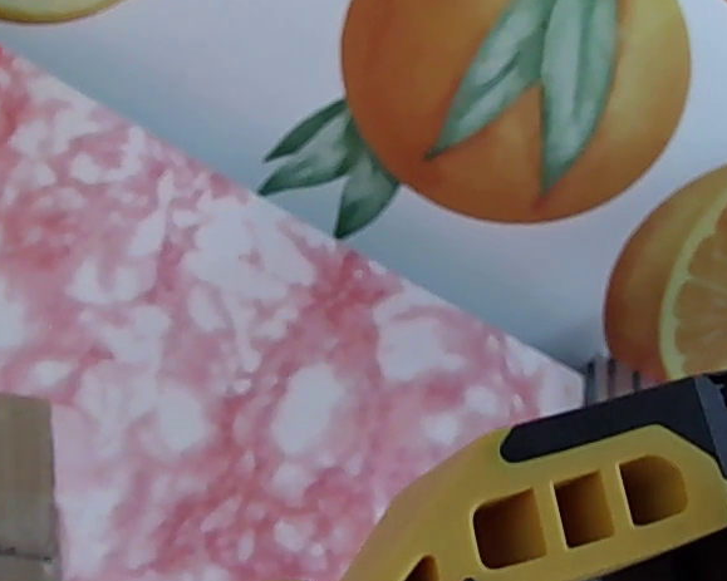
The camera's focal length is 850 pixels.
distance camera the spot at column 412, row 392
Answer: 0.619 meters
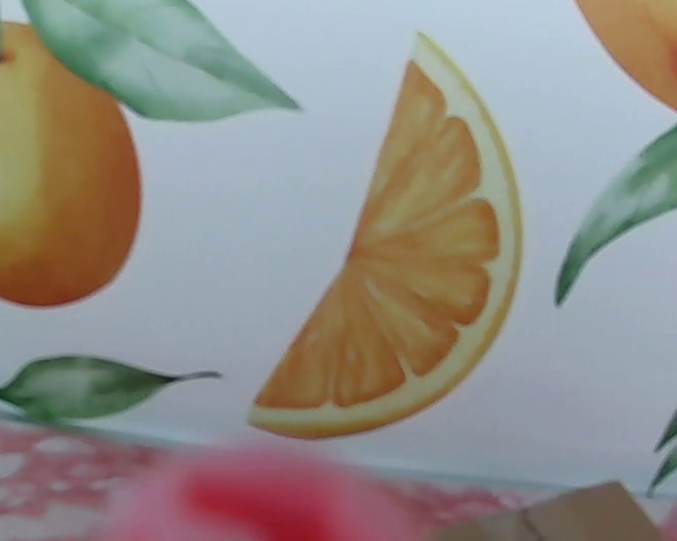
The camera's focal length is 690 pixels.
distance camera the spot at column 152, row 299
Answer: 0.583 meters
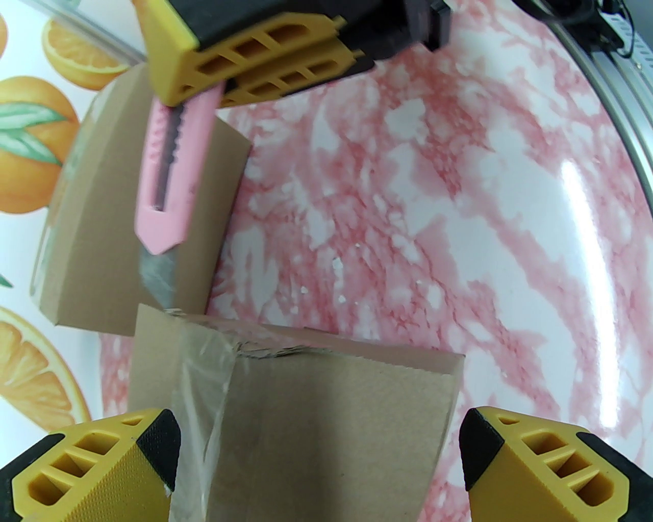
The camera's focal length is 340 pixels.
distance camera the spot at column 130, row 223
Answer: 0.251 meters
